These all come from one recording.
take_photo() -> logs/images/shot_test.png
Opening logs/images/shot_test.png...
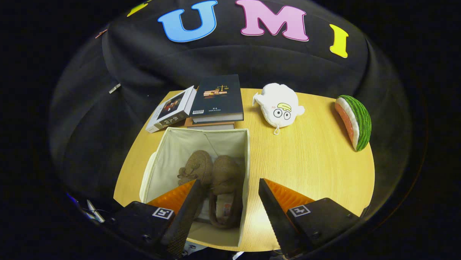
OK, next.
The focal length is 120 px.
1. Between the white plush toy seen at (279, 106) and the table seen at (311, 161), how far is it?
Estimated: 23.9 cm.
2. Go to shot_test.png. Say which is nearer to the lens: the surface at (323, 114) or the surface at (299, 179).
The surface at (299, 179), by the look of it.
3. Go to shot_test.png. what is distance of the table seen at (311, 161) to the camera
Close to 33.6 cm.
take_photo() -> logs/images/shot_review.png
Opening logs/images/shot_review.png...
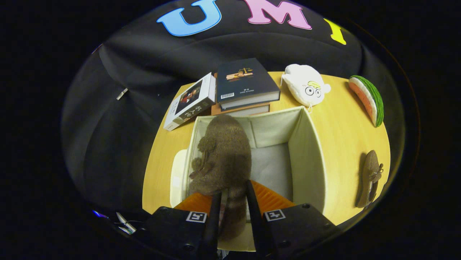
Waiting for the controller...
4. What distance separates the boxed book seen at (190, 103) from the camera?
It's roughly 36.6 cm from the lens.
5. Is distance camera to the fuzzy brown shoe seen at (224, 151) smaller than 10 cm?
nope
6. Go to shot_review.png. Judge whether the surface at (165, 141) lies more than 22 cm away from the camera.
yep
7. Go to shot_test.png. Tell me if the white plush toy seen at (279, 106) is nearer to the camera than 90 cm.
yep
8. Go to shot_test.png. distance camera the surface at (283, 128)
43.3 cm, roughly.
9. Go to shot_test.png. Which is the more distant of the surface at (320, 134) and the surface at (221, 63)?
The surface at (221, 63) is more distant.
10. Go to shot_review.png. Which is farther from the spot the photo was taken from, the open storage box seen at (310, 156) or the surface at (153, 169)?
My answer is the surface at (153, 169).
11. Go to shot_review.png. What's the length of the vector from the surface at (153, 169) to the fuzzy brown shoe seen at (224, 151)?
About 43.3 cm.
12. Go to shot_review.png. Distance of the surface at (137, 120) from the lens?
Its depth is about 64.8 cm.
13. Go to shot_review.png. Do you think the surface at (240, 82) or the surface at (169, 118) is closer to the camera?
Pretty sure it's the surface at (240, 82).
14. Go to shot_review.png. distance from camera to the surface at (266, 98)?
I'd say 28.8 cm.
